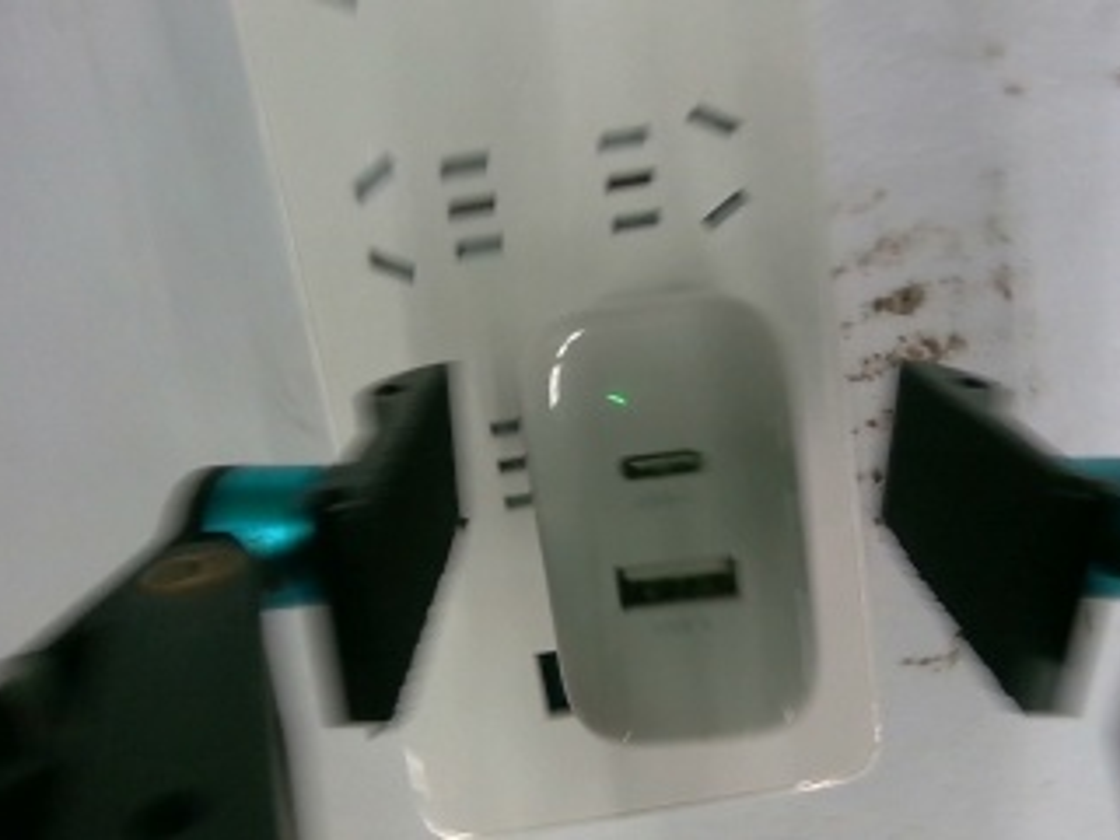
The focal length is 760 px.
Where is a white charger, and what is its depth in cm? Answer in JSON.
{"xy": [670, 509], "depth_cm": 11.9}
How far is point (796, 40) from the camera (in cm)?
11.5
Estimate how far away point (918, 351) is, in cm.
15.3
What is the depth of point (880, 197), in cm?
14.7
